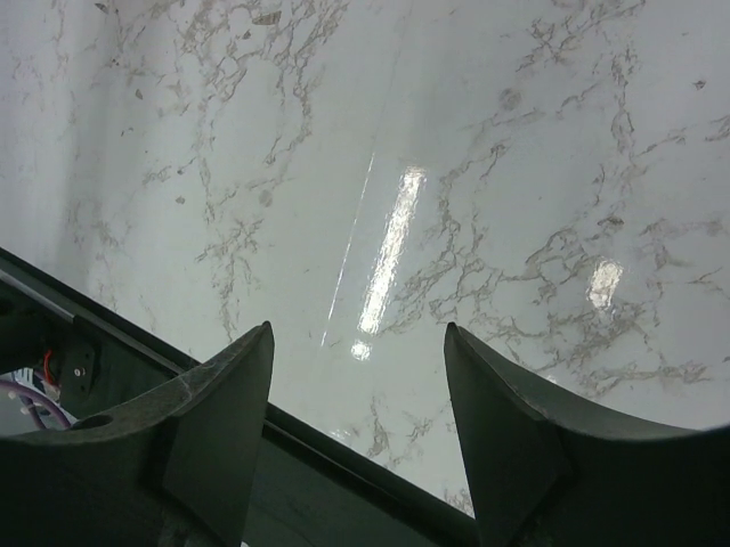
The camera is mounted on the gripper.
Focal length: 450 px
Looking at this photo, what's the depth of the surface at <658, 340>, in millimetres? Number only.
258
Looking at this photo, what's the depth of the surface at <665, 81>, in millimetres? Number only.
239
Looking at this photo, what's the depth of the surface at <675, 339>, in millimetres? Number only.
254
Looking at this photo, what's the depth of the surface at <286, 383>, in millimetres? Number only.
376
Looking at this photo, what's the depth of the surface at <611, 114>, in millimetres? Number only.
252
